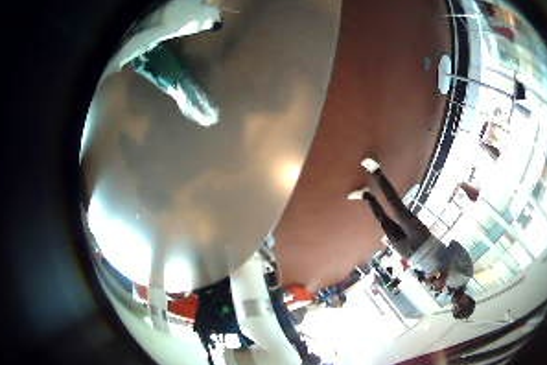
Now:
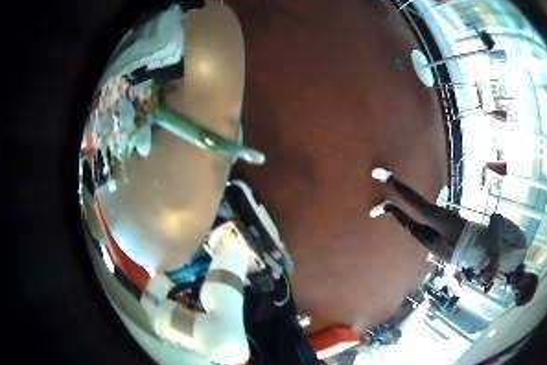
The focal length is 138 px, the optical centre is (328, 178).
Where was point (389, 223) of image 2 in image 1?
[362, 207]
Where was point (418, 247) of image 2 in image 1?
[378, 229]
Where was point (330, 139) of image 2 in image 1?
[336, 119]
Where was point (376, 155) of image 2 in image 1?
[370, 146]
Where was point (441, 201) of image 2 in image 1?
[409, 197]
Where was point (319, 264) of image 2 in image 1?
[292, 233]
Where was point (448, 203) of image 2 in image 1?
[414, 200]
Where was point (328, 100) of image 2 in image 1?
[348, 76]
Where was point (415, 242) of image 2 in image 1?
[378, 226]
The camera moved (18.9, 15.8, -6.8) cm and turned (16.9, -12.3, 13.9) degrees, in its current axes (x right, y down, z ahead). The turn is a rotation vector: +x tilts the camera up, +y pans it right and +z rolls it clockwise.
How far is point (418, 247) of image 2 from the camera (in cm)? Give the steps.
Match in image 1: (378, 229)
Lens distortion: too large to triangulate
Depth ≈ 214.2 cm
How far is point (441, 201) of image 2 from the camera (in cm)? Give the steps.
Match in image 1: (409, 197)
Lens distortion: too large to triangulate
Depth ≈ 210.7 cm
